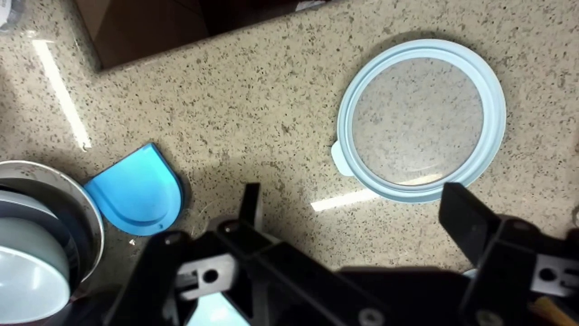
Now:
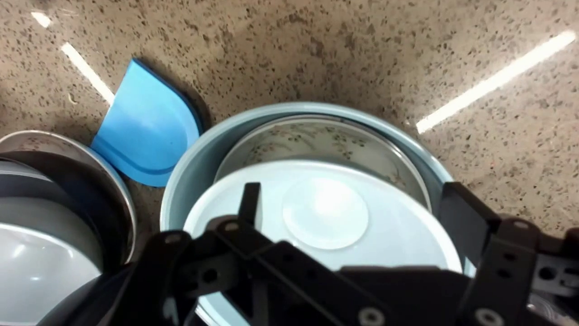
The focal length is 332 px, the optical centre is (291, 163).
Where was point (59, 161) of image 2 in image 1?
[58, 196]
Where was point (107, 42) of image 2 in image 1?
[134, 123]
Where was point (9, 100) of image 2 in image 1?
[21, 125]
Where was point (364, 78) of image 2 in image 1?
[302, 213]
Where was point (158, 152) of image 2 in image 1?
[140, 208]
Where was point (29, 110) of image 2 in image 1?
[37, 139]
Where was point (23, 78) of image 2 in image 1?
[45, 115]
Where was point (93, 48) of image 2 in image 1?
[121, 122]
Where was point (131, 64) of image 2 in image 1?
[146, 144]
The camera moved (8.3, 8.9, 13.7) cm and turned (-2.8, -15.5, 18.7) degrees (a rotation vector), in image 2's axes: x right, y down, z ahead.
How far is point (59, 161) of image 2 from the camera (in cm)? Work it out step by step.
Match in image 1: (58, 196)
Lens distortion: small
Corrected for the turn = (58, 196) rotated by (2.8, 15.5, -18.7) degrees = (189, 227)
Disparity in x = 189 − 59 = 130 px
Pixels from centre = 189 − 291 = -102 px
Depth = (focal length × move right − pixels from centre × move ahead) ÷ disparity = (332 × 8.3 − (-102) × 13.7) ÷ 130 = (2755.6 − (-1397.4)) ÷ 130 = 4153 ÷ 130 = 31.9 cm
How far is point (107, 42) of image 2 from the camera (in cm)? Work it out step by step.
Match in image 1: (134, 123)
Lens distortion: small
Corrected for the turn = (134, 123) rotated by (2.8, 15.5, -18.7) degrees = (225, 145)
Disparity in x = 225 − 107 = 118 px
Pixels from centre = 225 − 291 = -66 px
Depth = (focal length × move right − pixels from centre × move ahead) ÷ disparity = (332 × 8.3 − (-66) × 13.7) ÷ 118 = (2755.6 − (-904.2)) ÷ 118 = 3659.8 ÷ 118 = 31.0 cm
